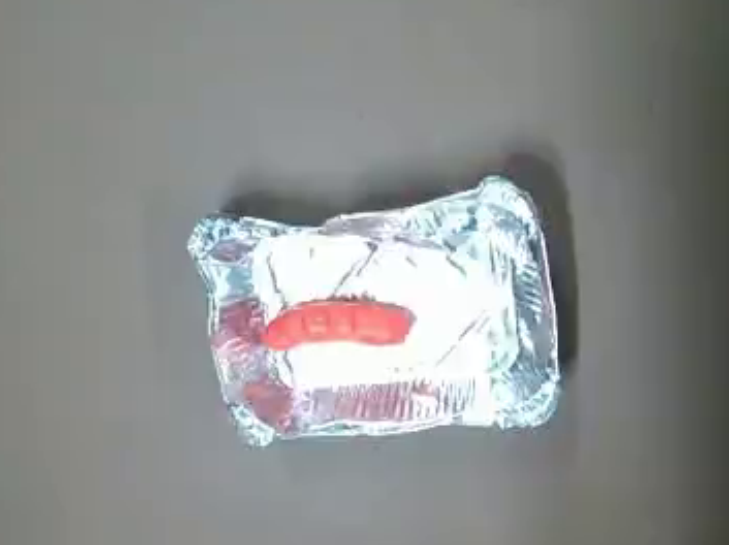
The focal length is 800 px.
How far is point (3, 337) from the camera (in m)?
0.59
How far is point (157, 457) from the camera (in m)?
0.61
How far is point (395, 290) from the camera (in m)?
0.54
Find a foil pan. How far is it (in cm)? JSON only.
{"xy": [403, 321], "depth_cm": 53.8}
